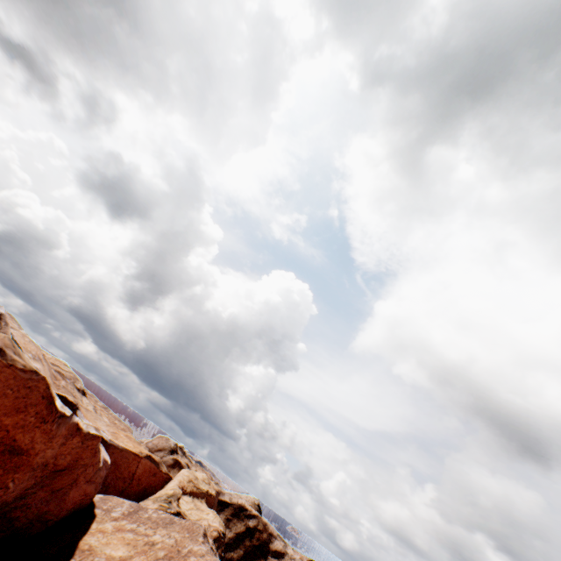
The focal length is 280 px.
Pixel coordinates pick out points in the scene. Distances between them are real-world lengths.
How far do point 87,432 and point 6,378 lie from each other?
872 centimetres

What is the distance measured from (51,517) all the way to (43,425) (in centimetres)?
1059

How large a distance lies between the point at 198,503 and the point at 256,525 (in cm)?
1236

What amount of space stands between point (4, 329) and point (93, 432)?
540 inches

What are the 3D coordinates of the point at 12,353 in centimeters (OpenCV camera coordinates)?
(-1081, 295, 1132)

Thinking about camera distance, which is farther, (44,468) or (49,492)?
(49,492)

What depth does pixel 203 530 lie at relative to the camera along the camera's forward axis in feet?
70.9

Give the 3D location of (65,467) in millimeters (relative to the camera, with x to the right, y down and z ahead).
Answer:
(-13114, 11405, 17094)

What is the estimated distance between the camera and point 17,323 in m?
54.9

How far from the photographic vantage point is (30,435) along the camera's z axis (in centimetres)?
1295

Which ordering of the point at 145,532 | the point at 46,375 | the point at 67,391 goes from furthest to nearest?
1. the point at 67,391
2. the point at 46,375
3. the point at 145,532

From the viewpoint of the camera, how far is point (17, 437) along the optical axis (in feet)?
40.9

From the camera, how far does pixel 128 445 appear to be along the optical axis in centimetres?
3325

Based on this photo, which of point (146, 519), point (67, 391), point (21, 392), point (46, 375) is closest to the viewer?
point (21, 392)

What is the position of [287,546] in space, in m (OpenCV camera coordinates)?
(0.95, 38.32, 40.41)

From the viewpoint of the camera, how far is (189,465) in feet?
178

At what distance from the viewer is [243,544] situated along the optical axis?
130ft

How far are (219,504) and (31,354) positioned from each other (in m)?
34.4

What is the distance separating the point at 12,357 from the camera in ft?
37.0

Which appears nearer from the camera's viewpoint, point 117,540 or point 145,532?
point 117,540

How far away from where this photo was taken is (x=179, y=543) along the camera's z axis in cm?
1948

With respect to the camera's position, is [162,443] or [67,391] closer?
[67,391]

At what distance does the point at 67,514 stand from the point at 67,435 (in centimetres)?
909
